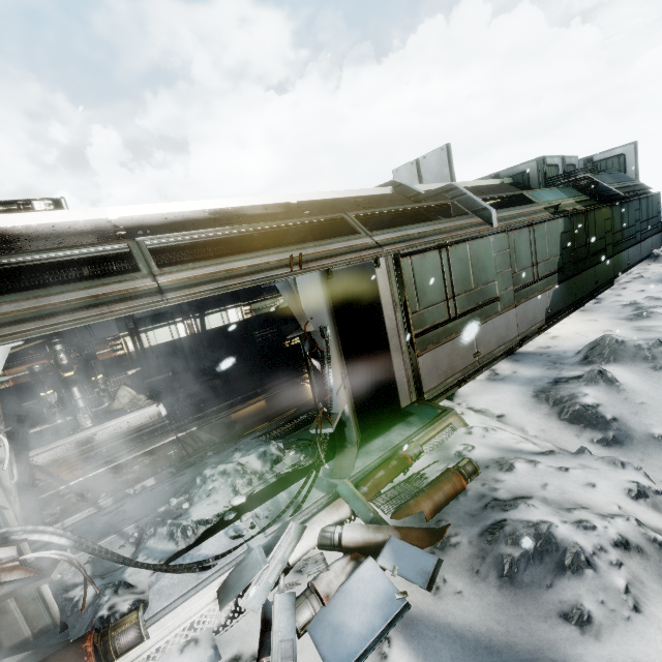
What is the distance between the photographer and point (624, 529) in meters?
2.81

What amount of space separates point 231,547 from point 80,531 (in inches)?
130

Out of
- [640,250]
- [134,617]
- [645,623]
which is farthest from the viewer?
[640,250]

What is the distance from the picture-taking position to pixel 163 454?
23.6ft

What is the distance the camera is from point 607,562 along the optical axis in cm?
265

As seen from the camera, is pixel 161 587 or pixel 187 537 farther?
pixel 187 537

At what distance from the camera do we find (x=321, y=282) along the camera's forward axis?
175 inches

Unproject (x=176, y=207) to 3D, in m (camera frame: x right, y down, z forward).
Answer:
(-2.98, -2.38, 6.37)

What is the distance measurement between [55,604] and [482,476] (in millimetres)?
4721

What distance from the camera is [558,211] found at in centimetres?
981

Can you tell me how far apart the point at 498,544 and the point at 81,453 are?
9.26 metres

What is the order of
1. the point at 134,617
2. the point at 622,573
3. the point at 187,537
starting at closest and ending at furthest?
the point at 622,573
the point at 134,617
the point at 187,537

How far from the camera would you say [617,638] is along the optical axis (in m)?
2.32

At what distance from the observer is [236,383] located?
34.5 ft

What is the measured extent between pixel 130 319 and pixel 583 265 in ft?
46.9

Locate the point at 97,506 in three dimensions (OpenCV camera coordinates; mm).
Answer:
(-4044, 3039, 5738)

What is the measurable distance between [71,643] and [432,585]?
3065 millimetres

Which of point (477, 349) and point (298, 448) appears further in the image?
point (477, 349)

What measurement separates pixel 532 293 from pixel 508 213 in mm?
2162

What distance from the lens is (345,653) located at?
261 cm

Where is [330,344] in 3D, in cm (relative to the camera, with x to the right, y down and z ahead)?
(-1, 19, 441)

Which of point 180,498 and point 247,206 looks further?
point 247,206

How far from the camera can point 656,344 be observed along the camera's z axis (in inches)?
229
